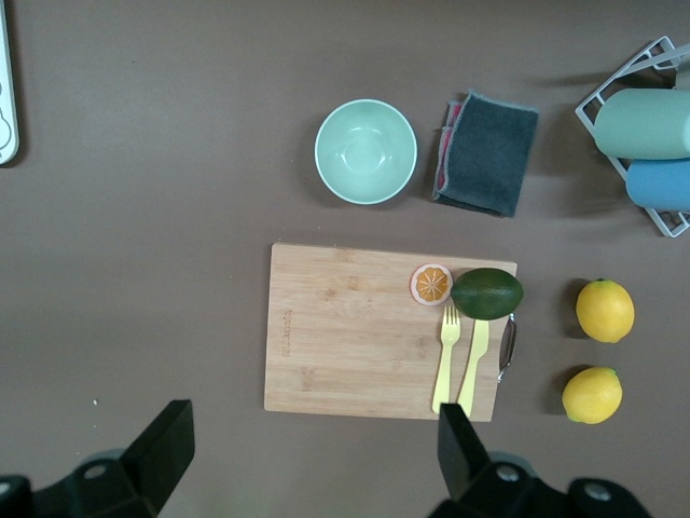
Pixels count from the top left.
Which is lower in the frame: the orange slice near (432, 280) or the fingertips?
the fingertips
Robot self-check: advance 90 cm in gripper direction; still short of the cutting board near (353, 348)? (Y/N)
N
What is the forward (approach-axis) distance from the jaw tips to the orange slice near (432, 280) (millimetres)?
395 mm
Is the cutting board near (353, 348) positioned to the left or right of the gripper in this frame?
right
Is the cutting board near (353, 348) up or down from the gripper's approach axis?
down
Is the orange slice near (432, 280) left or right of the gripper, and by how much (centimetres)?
right by 12.8 cm
